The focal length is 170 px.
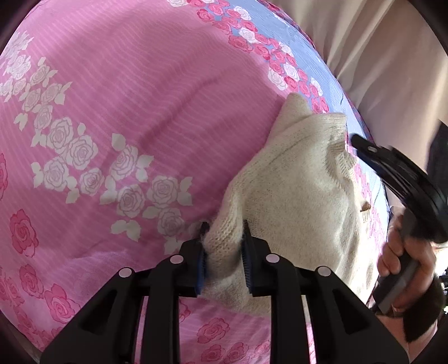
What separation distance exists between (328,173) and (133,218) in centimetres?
20.8

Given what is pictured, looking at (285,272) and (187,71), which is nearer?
(285,272)

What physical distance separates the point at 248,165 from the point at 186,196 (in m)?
0.053

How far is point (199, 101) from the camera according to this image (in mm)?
132

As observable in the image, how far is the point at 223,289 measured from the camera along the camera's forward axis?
11.2cm

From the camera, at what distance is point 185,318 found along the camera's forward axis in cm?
10.9

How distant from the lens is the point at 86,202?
0.085 metres

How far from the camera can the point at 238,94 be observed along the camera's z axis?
0.503 feet

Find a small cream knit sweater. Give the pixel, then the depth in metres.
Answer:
(297, 179), 0.155 metres

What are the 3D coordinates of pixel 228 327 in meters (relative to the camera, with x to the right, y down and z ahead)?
(0.005, 0.143, 0.125)

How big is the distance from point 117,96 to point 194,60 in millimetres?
77

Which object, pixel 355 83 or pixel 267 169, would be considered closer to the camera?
pixel 267 169

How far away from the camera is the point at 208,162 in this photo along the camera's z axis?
13.3 centimetres

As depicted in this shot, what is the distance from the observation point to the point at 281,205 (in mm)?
144

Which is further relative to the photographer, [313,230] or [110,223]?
[313,230]

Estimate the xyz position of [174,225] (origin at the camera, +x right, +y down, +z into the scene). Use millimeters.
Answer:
(-35, 30, 118)

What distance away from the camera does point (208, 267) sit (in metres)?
0.097

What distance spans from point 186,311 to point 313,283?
106 millimetres
